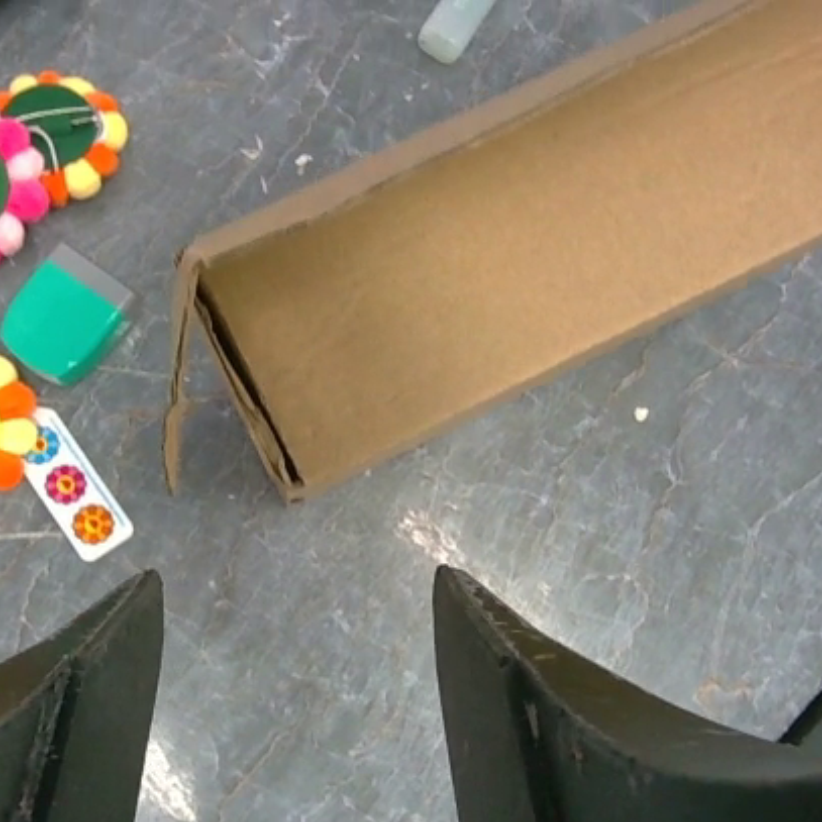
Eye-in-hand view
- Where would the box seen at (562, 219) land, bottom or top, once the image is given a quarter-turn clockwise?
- bottom
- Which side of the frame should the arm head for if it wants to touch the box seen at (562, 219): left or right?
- right
